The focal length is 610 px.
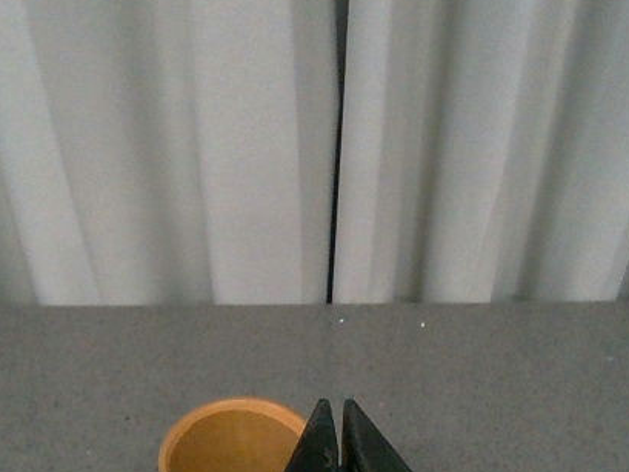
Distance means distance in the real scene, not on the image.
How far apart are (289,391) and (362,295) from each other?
0.162 m

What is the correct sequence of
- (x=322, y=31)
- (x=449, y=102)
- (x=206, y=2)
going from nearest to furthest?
(x=206, y=2)
(x=322, y=31)
(x=449, y=102)

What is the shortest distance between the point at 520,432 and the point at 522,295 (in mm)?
245

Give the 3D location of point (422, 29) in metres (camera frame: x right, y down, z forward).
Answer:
(0.093, -0.180, 0.558)

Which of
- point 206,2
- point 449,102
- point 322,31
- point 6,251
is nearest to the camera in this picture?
point 206,2

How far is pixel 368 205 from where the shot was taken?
0.601 metres

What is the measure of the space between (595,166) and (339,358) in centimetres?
31.3

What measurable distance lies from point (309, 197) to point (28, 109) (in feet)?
0.880

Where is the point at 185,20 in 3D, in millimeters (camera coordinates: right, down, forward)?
(-114, -188, 543)

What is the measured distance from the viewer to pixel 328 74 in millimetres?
568

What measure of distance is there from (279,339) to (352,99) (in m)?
0.235

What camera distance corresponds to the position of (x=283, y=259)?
2.045 feet

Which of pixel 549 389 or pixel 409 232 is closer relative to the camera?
pixel 549 389

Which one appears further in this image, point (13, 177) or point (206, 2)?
point (13, 177)

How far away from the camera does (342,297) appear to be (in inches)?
25.91

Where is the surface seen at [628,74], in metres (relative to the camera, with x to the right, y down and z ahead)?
(0.279, -0.143, 0.575)

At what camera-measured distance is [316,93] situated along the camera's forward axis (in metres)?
0.561

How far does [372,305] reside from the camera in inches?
25.62

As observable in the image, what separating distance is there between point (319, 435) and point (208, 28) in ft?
1.600

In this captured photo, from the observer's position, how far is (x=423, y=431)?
48.5 centimetres

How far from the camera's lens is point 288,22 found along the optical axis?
1.683ft

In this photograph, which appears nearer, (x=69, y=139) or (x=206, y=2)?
(x=206, y=2)

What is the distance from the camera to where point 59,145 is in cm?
54.6
